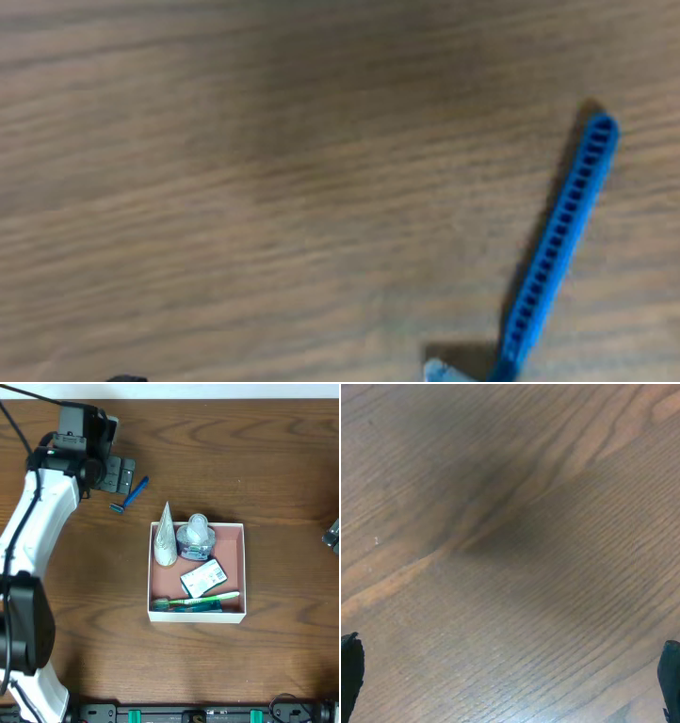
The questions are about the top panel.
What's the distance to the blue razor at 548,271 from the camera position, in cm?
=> 21.0 centimetres
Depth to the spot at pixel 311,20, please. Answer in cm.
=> 24.0 centimetres
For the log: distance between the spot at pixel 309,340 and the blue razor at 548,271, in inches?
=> 3.5 inches
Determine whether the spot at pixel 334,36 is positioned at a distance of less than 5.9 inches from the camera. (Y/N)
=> N
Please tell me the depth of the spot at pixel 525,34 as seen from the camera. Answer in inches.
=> 8.8 inches
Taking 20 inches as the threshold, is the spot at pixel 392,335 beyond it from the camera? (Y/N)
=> N
